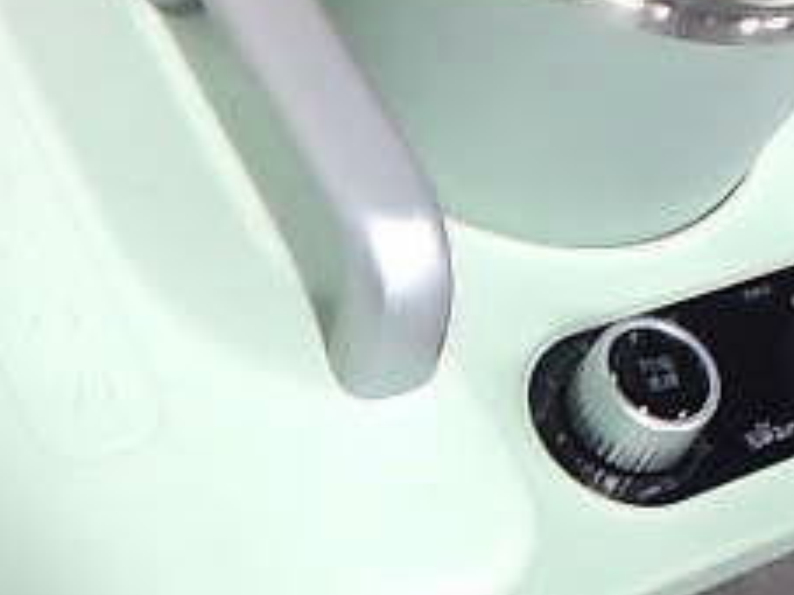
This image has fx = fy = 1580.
For a two-finger grasp, how wide is the knob at (641, 386) in centimeters? Just the number. 3.3
